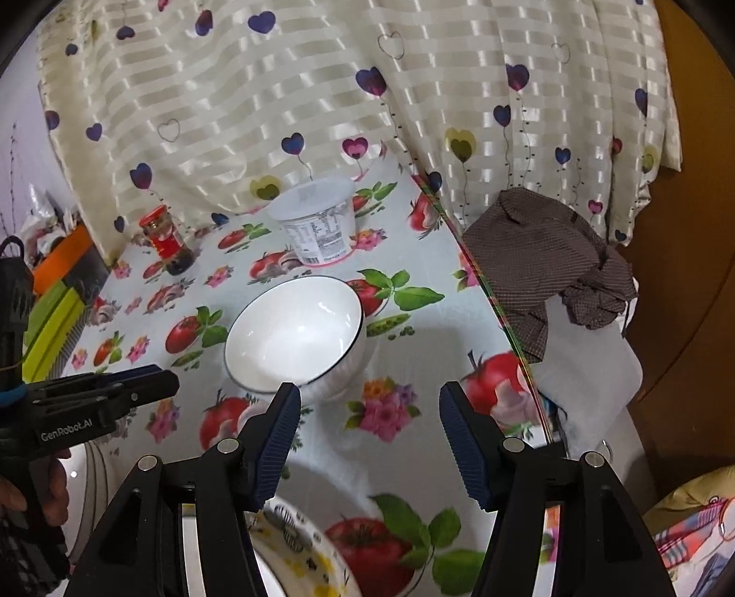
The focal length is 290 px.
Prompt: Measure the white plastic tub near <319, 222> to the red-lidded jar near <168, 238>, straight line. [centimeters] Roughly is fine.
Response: Approximately 34 centimeters.

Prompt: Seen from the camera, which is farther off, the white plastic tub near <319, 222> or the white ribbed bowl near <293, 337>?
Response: The white plastic tub is the more distant one.

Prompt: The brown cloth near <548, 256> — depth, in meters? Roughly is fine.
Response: 0.47 meters, roughly.

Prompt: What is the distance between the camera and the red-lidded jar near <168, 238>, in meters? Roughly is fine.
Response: Somewhere near 0.44 meters.

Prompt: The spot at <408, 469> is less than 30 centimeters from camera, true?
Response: Yes

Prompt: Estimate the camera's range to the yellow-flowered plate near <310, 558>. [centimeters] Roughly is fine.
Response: Roughly 12 centimeters.

